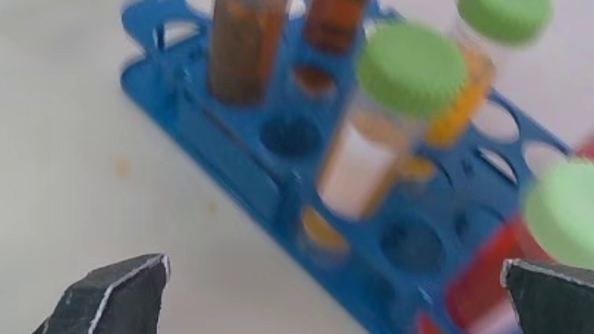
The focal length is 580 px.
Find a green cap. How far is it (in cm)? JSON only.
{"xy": [409, 68], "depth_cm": 17.4}
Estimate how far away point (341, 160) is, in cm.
20.5
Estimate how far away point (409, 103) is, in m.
0.173
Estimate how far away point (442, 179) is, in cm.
24.2
